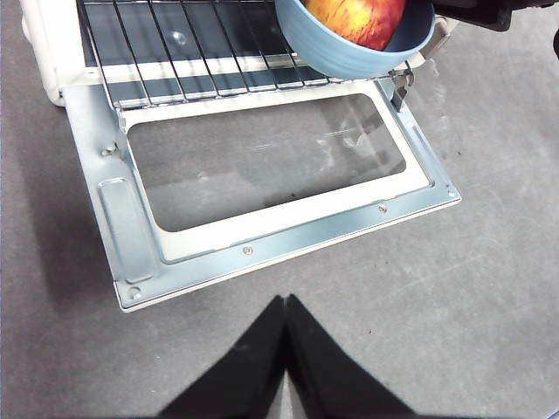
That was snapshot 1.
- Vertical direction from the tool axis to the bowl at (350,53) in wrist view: up
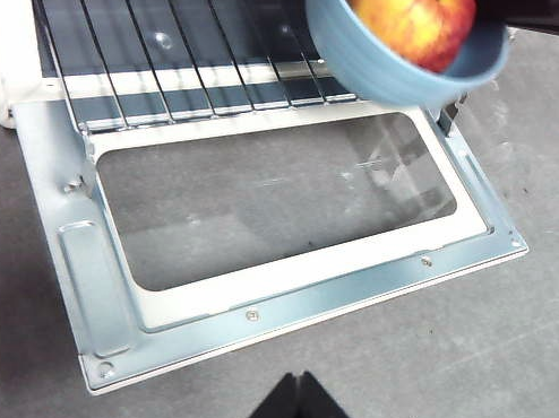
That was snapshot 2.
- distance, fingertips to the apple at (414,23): 22 cm
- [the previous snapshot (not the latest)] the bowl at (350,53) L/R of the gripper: right
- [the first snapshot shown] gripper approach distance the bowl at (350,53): 18 cm
